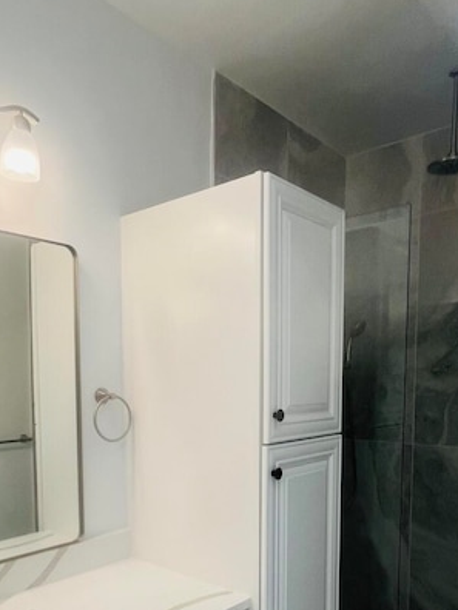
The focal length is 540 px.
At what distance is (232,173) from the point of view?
7.50ft

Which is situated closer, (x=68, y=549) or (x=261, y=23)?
(x=68, y=549)

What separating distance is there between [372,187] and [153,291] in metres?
1.65

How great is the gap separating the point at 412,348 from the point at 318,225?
120cm

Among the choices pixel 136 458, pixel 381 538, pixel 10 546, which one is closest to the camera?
pixel 10 546

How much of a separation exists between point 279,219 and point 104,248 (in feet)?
1.93

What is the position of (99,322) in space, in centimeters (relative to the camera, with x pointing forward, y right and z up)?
(174, -41, -7)

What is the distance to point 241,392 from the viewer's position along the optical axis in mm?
1482

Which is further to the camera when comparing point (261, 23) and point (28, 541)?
point (261, 23)

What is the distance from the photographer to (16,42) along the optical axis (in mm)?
1650

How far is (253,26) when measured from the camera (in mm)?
2028

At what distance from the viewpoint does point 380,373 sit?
2135 millimetres

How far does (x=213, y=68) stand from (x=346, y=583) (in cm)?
204

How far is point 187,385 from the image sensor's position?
5.30ft

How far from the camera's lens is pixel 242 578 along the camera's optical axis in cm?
141

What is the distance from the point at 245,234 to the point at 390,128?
5.01 ft

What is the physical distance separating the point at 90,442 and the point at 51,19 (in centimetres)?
122

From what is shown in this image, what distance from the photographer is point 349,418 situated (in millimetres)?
2076

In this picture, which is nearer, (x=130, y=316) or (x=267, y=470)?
(x=267, y=470)

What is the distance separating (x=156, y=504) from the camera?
5.39ft

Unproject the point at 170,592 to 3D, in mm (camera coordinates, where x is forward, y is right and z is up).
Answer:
(1399, -166, -819)

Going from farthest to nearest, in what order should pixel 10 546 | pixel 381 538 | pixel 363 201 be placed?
pixel 363 201 → pixel 381 538 → pixel 10 546

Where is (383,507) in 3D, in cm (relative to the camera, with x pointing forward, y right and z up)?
(204, 61, -81)
